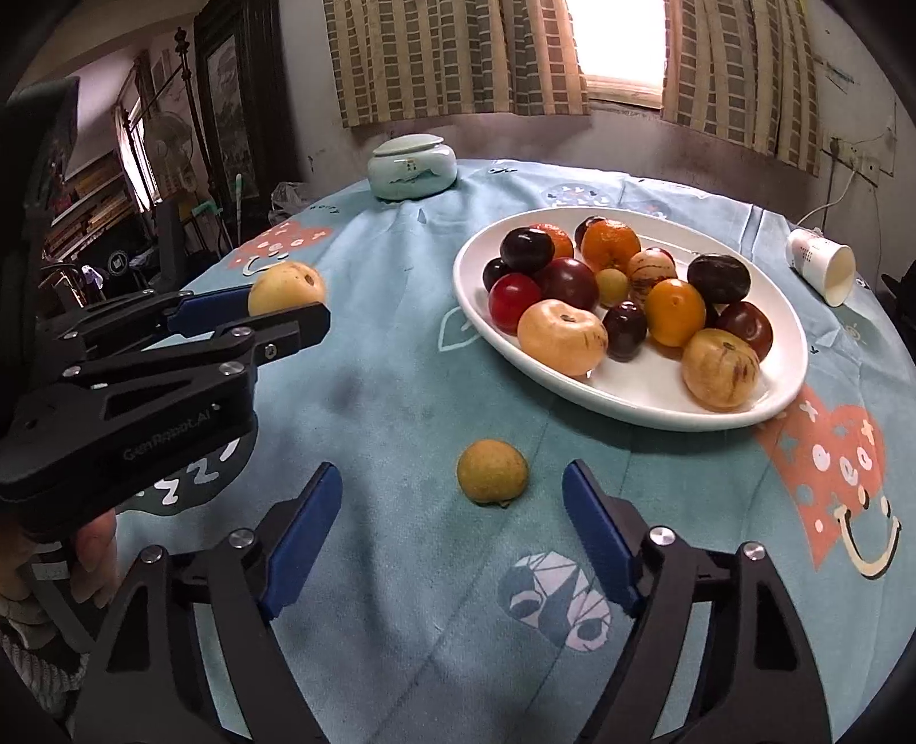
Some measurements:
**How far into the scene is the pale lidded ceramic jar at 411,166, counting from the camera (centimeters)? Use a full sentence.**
The pale lidded ceramic jar at 411,166 sits 42.4 centimeters from the camera.

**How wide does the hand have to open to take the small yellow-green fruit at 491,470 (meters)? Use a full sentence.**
The width across the small yellow-green fruit at 491,470 works out to 0.030 meters.

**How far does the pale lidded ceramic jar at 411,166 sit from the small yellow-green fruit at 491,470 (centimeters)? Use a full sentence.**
The small yellow-green fruit at 491,470 and the pale lidded ceramic jar at 411,166 sit about 44.1 centimeters from each other.

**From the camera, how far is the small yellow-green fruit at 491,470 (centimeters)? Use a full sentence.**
The distance between the lens and the small yellow-green fruit at 491,470 is 13.4 centimeters.

